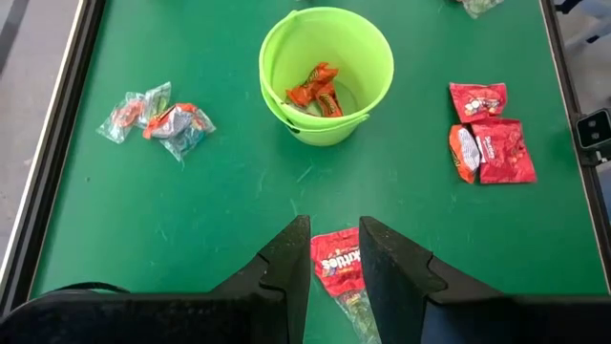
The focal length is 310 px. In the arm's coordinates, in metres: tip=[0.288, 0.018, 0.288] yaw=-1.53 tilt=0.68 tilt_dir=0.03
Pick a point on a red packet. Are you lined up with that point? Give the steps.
Red packet: pixel (336, 263)
Where the gripper would land if lowered vertically: (315, 267)
Error right in the picture ≈ 0.025 m
Error up in the picture ≈ 0.004 m
Picture right, in the arm's axes = (cos(yaw), sin(yaw)) = (cos(-1.53), sin(-1.53)) = (0.041, -0.999)
Picture up, in the arm's axes = (-sin(yaw), cos(yaw)) = (0.999, 0.041)
Move = error right · picture right + error up · picture up = 0.025 · (0.041, -0.999) + 0.004 · (0.999, 0.041) = (0.005, -0.025) m
Target = tip + move = (0.288, 0.018) + (0.005, -0.025) = (0.293, -0.007) m
Distance to move = √(0.005² + (-0.025)²) = 0.025 m
Lined up (within 0.02 m)? 0.025 ≥ 0.02, so no
